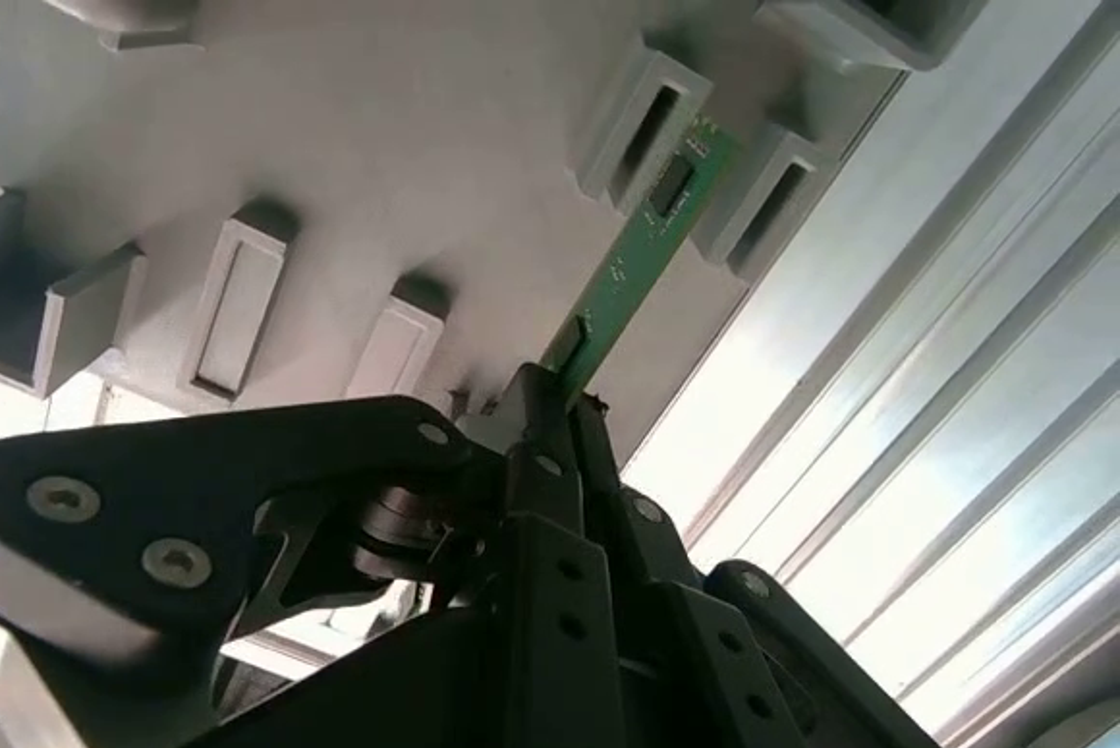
**how long the green strip at <624, 279> in real life
I need it in centimetres. Number only.**
5.8

